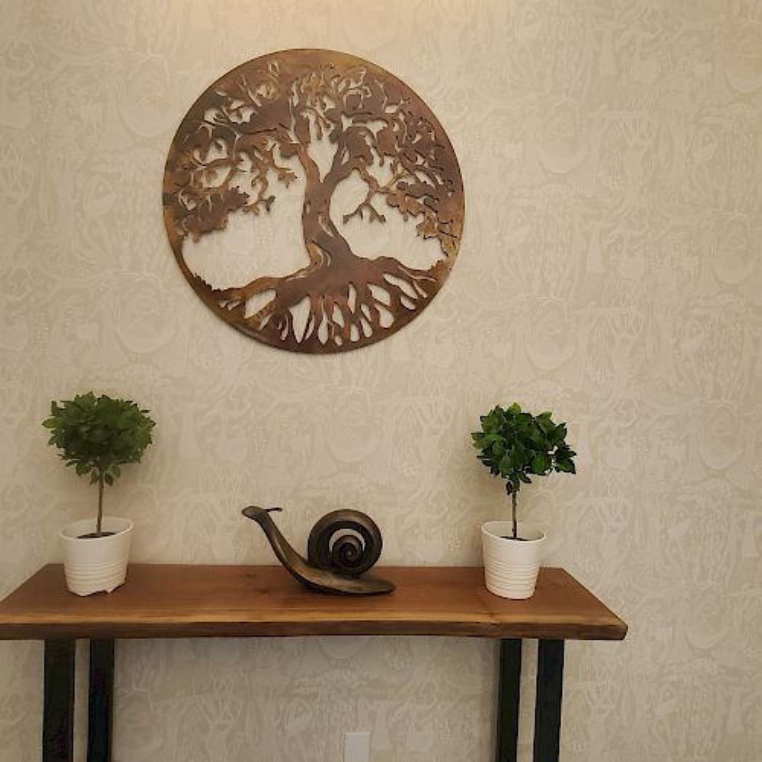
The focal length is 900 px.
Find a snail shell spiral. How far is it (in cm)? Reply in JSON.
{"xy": [345, 543], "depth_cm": 174.9}
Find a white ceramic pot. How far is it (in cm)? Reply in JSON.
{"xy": [96, 555], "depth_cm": 167.1}
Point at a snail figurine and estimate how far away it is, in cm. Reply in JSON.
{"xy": [329, 552], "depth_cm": 174.5}
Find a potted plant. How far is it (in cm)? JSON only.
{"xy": [101, 462], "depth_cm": 171.5}
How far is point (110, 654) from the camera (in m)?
1.844
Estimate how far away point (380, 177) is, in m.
1.873
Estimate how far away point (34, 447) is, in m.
1.853
